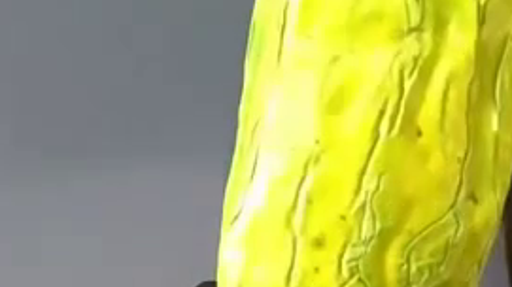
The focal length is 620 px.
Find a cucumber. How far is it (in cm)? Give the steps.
Pixel: (388, 138)
Opposite edges: (239, 127), (510, 177)
Span in the image = √((510 − 239)² + (177 − 127)²) = 276 px
Physical span ≈ 3.5 cm
Distance from the camera = focal length × physical span / span in the image = 620 × 3.5 / 276 = 7.9 cm
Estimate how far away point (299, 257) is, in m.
0.077
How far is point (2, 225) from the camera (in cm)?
16.0
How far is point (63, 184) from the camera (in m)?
0.161
